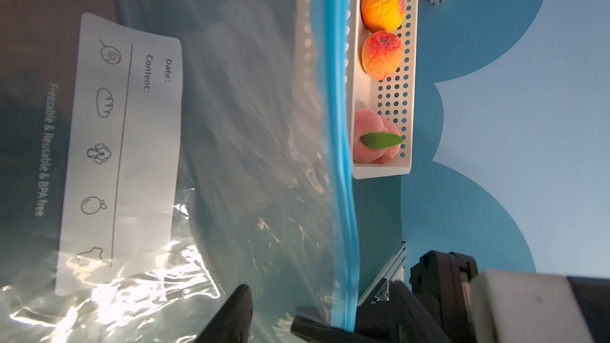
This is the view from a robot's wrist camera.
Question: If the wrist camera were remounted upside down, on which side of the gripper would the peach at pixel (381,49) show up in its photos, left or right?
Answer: left

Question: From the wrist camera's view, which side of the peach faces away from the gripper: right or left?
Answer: right

